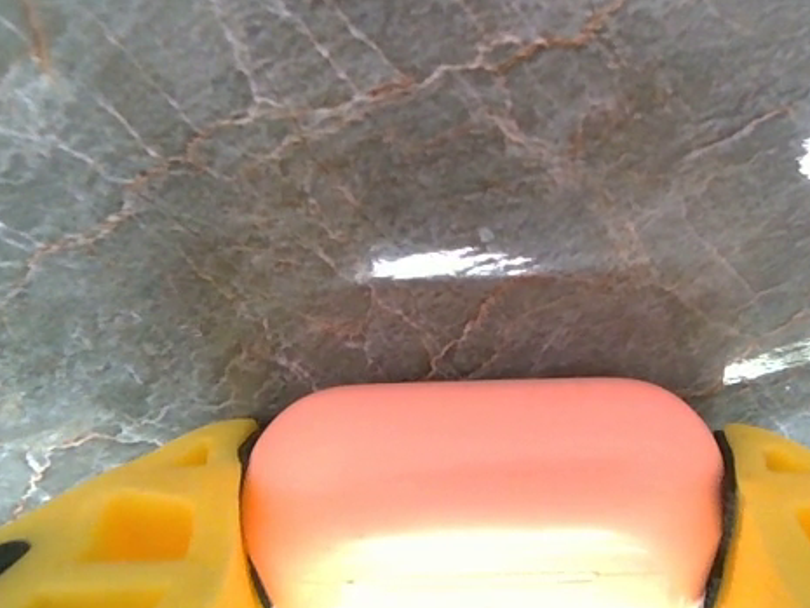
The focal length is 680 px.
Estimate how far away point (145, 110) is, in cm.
7.0
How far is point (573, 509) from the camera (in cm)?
7.3
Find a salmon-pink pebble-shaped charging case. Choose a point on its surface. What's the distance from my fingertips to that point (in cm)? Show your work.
Where the fingertips would meet: at (504, 466), depth ≈ 9.3 cm
Salmon-pink pebble-shaped charging case: at (539, 504), depth ≈ 7.3 cm
Forward = object depth - fingertip depth = 7.3 - 9.3 = -2.0 cm
Right of the fingertips ≈ 0.4 cm
Down from the fingertips ≈ -0.4 cm
Distance = sqrt(forward^2 + right^2 + down^2) = sqrt((-2.0)^2 + 0.4^2 + (-0.4)^2) = 2.1 cm
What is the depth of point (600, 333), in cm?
8.8
